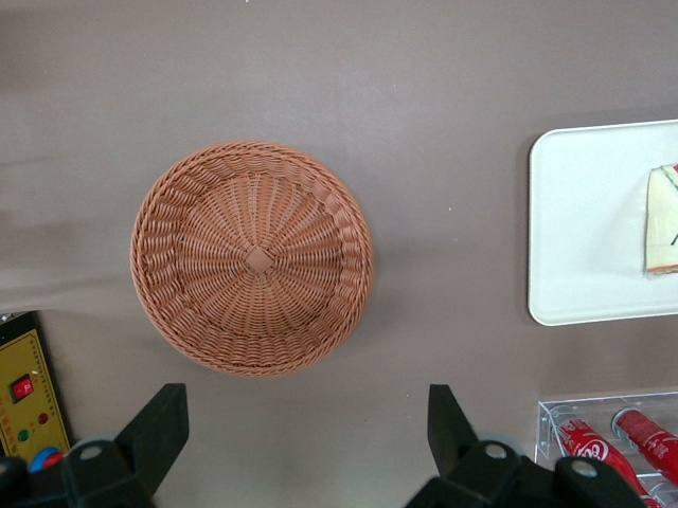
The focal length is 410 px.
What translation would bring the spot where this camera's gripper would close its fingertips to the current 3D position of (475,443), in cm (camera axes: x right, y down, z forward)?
(4.8, -0.2, -5.3)

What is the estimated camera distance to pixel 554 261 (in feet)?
1.840

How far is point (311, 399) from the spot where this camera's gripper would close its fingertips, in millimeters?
460

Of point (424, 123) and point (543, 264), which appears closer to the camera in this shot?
point (424, 123)

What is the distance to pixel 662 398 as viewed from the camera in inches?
24.06

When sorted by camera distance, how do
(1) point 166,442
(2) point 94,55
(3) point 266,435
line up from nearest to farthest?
(1) point 166,442
(2) point 94,55
(3) point 266,435

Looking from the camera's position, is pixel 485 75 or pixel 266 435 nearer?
pixel 485 75

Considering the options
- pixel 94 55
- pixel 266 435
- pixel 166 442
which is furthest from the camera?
pixel 266 435

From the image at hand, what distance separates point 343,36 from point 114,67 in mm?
282

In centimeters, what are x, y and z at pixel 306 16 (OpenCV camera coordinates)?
(-4.2, -29.4, 49.3)

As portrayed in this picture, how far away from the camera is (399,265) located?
559 mm

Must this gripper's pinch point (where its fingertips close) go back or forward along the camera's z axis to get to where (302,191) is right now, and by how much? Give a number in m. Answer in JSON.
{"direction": "forward", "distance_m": 0.361}

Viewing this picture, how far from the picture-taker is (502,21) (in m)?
0.499

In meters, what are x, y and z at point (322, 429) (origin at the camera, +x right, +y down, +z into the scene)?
(-0.029, 0.252, 0.607)

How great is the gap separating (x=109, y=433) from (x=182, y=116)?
0.465 m

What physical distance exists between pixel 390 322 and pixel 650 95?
444mm

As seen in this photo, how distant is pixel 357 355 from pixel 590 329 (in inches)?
13.25

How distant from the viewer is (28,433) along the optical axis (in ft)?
1.695

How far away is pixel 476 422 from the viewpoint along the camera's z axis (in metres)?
0.612

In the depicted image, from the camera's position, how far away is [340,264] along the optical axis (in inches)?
21.32

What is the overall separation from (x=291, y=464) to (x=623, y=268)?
0.555 metres

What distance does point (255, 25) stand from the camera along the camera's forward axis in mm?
494

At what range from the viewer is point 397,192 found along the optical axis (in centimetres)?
53.8

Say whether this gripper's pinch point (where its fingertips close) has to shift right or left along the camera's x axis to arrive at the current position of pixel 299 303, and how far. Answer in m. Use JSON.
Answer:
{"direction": "left", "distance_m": 0.045}

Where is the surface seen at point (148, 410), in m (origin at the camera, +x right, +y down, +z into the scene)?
(-0.060, 0.047, 0.127)

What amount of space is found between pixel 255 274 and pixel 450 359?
0.301 meters
